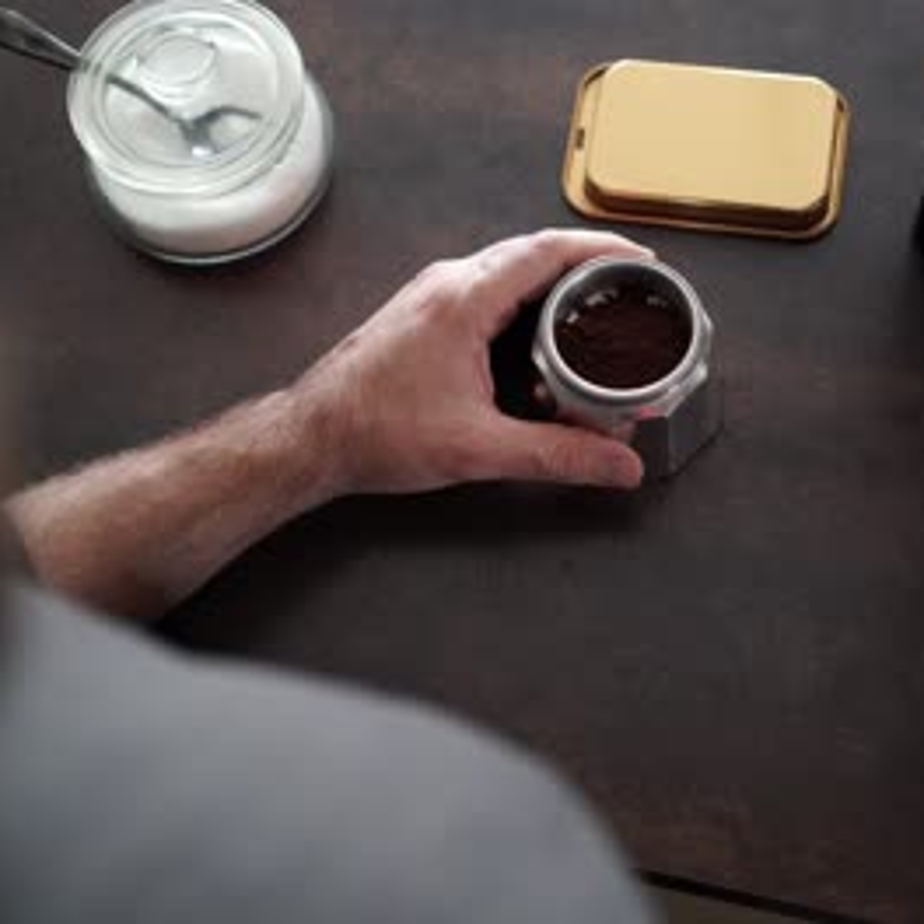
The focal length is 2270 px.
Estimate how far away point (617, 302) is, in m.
0.85
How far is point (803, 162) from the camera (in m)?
0.92
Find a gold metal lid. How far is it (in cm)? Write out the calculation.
Pixel: (708, 148)
Opposite edges: (572, 138), (841, 162)
Size in the image = √((841 - 572)² + (162 - 138)²) = 270 px
Actual size ≈ 11.0 cm
Depth = focal length × actual size / size in the image = 2270 × 11.0 / 270 = 92.5 cm
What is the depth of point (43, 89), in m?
0.97
